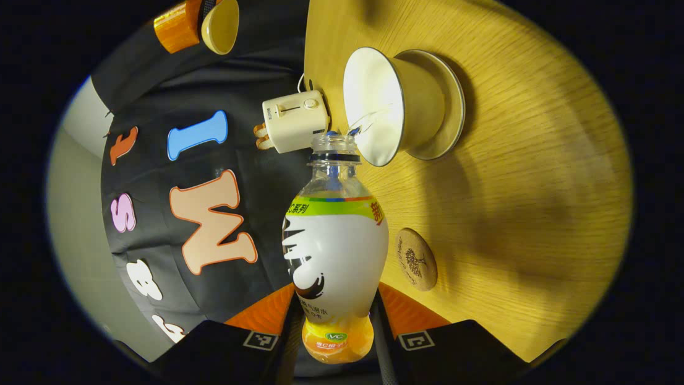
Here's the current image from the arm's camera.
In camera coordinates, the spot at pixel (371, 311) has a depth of 4.1 inches.
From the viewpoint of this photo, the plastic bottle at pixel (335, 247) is 3.4 inches away.
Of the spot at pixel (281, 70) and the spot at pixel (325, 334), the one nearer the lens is the spot at pixel (325, 334).
